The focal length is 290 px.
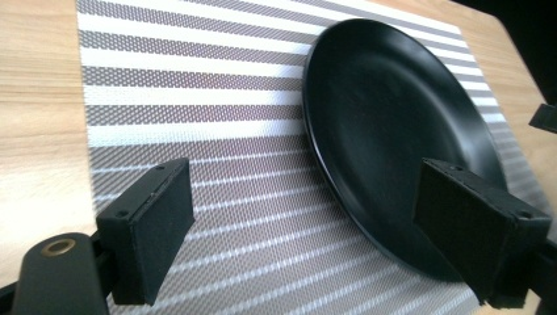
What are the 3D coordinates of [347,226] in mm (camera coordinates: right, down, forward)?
(45, 45, 186)

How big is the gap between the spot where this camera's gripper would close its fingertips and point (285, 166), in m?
0.067

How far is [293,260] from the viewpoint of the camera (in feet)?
0.525

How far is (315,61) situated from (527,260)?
162 mm

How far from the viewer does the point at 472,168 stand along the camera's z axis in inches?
10.13

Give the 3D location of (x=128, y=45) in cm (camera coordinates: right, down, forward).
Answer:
(-8.5, -6.4, 16.0)

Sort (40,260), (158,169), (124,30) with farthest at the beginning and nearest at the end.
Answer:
(124,30) → (158,169) → (40,260)

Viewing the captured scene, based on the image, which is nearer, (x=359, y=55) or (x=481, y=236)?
(x=481, y=236)

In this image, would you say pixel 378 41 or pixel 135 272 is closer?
pixel 135 272

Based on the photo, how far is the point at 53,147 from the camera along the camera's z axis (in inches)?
4.97

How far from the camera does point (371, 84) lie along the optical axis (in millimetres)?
242

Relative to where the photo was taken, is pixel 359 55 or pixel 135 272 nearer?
pixel 135 272

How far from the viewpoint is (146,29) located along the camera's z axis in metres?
0.169

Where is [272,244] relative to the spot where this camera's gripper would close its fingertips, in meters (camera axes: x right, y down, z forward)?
(-0.013, 0.041, 0.044)

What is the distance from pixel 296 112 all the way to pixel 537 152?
1.235 feet

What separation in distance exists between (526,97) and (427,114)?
0.945ft

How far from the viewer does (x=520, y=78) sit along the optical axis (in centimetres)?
44.7

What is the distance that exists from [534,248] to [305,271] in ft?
0.376

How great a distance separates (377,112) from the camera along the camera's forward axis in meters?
0.236

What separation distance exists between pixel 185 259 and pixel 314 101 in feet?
0.406

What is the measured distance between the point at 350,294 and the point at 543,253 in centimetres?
12.2

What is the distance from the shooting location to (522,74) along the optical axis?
0.456 metres

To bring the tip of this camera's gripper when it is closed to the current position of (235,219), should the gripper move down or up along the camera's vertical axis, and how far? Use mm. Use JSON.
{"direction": "down", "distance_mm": 26}

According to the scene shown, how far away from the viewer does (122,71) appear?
0.153 meters

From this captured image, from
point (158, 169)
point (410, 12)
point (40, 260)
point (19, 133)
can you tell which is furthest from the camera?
point (410, 12)

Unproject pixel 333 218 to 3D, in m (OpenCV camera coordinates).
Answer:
(0.035, 0.039, 0.183)

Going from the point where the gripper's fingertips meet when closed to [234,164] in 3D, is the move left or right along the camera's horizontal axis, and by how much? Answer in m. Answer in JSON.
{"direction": "left", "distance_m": 0.035}
